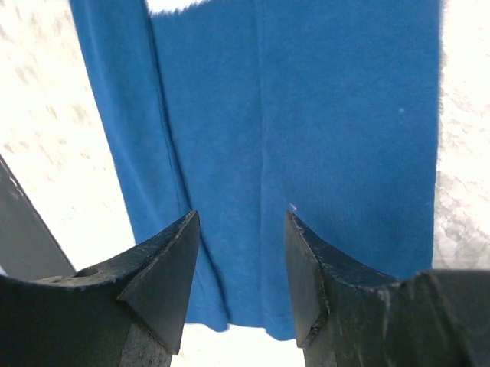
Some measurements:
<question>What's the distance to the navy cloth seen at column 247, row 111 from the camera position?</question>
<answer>The navy cloth has a depth from the camera of 212 mm.</answer>
